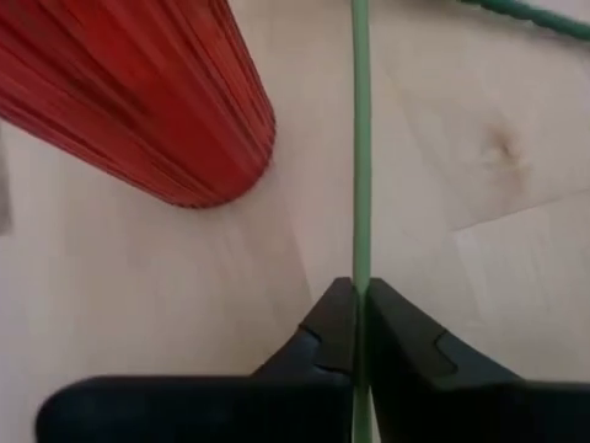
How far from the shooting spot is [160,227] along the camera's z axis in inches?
5.40

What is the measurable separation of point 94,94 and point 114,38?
0.011m

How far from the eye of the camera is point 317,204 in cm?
13.0

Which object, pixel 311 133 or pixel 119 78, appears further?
pixel 311 133

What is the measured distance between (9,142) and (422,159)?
0.493 ft

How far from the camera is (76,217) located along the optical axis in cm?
14.3

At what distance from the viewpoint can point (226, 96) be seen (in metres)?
0.096

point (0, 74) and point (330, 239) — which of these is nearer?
point (0, 74)

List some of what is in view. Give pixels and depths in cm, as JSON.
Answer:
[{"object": "thin green stem", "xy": [360, 148], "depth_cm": 13.1}]

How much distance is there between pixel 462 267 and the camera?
0.118 m

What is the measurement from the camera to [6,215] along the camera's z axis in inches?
5.84

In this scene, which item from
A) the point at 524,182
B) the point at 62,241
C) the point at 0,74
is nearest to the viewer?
the point at 0,74

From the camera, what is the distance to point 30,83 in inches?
2.52

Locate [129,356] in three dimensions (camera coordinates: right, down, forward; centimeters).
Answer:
(-5.2, 4.3, 13.0)

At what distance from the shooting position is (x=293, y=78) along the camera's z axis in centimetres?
14.0

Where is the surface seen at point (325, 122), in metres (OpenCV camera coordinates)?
(0.011, -0.034, 0.135)

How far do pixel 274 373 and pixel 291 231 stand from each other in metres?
0.075

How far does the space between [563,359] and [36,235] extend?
0.175m
